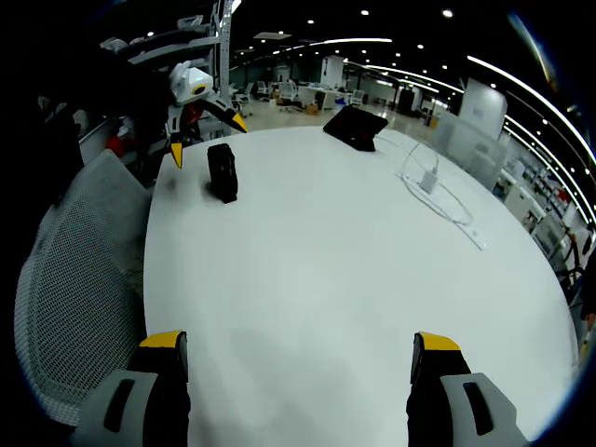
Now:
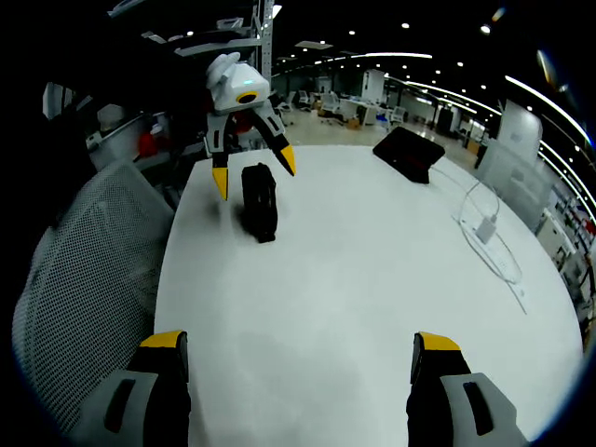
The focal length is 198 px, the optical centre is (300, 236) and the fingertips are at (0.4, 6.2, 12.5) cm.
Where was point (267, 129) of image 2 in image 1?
[217, 108]
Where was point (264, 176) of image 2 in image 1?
[225, 151]
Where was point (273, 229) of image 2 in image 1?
[235, 191]
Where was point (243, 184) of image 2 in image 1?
[208, 160]
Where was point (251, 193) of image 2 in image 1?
[216, 164]
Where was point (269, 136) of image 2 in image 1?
[220, 112]
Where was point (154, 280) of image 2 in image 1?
[138, 265]
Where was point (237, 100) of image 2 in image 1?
[193, 92]
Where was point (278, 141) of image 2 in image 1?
[228, 114]
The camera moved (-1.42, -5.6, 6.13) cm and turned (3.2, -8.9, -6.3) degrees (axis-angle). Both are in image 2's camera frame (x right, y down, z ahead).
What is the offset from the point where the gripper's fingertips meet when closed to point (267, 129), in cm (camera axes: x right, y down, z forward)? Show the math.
In image 1: (217, 108)
Lens distortion: too large to triangulate
Depth ≈ 25.3 cm
Right of the camera ≈ -4.7 cm
Down from the camera ≈ -15.5 cm
Offset = (right, down, depth) - fingertips = (-4.7, -15.5, 25.3) - (0.4, 6.2, 12.5) = (-5.1, -21.7, 12.8) cm
Would the fingertips close on that exact spot? no
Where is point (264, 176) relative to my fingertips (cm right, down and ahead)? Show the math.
In image 1: (225, 151)
Lens distortion: too large to triangulate
Depth ≈ 26.9 cm
Right of the camera ≈ -5.0 cm
Down from the camera ≈ -8.6 cm
Offset = (right, down, depth) - fingertips = (-5.0, -8.6, 26.9) - (0.4, 6.2, 12.5) = (-5.4, -14.8, 14.4) cm
Would the fingertips close on that exact spot? no
